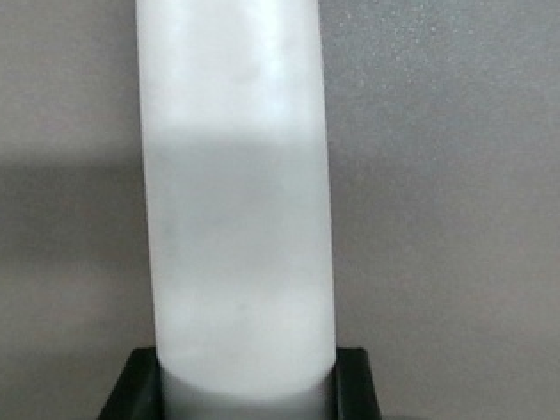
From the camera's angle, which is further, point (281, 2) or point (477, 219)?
point (477, 219)

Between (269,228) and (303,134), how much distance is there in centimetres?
2.0

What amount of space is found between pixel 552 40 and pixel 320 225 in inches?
3.61

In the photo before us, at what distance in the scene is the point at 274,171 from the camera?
13.6 centimetres

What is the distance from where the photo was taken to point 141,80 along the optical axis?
0.467 feet

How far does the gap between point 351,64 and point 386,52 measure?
0.034 feet

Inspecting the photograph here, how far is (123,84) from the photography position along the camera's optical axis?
18.4 cm

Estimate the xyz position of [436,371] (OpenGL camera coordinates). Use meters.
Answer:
(0.044, -0.044, -0.196)

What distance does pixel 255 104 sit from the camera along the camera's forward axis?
0.134m

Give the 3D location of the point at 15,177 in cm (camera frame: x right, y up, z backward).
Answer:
(-7.2, 0.9, -18.8)

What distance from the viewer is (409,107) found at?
0.186 meters

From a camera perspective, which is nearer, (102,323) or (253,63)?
(253,63)

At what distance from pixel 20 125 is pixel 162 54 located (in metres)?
0.069

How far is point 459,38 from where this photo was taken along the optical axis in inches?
7.23

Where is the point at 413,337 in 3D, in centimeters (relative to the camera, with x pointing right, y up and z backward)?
(3.7, -3.5, -19.5)

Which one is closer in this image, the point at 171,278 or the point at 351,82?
the point at 171,278

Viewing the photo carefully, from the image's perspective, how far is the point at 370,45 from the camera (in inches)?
7.23

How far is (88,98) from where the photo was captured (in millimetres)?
184

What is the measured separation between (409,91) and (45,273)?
0.364 ft

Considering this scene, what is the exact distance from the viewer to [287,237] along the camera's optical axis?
0.139 meters
